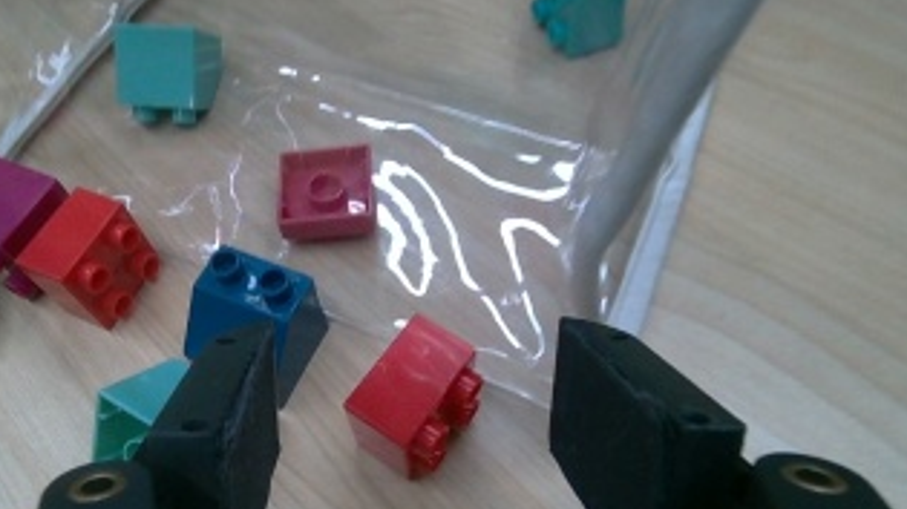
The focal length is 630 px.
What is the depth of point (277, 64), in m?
0.260
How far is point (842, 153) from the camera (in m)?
0.209
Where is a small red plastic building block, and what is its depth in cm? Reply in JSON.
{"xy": [413, 401], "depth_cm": 15.2}
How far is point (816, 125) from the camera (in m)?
0.216
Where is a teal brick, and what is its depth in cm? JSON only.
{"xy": [168, 56], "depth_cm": 23.1}
